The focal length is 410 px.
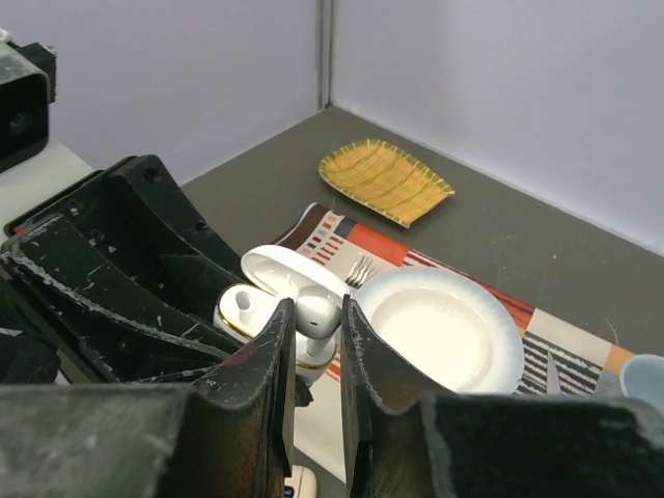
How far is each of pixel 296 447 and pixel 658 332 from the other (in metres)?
0.49

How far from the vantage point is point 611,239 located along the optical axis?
25.72 inches

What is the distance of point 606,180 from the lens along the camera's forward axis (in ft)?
2.14

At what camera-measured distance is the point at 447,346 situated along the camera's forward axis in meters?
0.49

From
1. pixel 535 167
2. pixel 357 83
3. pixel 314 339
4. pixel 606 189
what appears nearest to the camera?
pixel 314 339

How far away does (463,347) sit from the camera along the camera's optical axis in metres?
0.49

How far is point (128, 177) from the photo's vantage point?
0.17 meters

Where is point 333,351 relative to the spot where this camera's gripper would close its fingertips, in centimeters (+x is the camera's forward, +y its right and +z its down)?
(1.7, 0.4, 2.0)

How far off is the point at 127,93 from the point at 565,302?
70.5 cm

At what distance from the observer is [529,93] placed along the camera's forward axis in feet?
2.17

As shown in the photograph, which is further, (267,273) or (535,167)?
(535,167)

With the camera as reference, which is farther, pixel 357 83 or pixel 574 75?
pixel 357 83

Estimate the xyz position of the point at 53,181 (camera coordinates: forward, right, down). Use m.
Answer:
(0.166, -0.115, -0.029)

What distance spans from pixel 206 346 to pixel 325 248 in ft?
1.50

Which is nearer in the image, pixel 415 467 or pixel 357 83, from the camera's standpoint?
pixel 415 467

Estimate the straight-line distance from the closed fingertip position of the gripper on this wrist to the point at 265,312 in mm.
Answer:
33

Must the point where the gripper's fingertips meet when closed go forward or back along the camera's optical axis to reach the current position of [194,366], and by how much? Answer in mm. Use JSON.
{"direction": "forward", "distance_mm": 19}

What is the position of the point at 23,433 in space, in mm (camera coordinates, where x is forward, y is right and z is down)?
(31, -24, 14)

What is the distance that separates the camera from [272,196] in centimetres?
69.6

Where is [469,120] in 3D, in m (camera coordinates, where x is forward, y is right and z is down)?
(0.755, 0.257, -0.245)

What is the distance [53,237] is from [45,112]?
0.05m

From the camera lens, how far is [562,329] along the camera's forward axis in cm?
51.1

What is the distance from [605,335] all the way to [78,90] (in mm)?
780

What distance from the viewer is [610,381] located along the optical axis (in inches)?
18.58

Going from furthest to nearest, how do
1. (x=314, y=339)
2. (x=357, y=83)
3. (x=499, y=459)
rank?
(x=357, y=83) > (x=314, y=339) > (x=499, y=459)

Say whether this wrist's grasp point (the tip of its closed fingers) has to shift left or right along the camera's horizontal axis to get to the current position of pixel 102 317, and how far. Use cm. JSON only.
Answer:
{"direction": "left", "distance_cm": 8.2}

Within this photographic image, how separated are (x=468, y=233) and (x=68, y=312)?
1.941ft
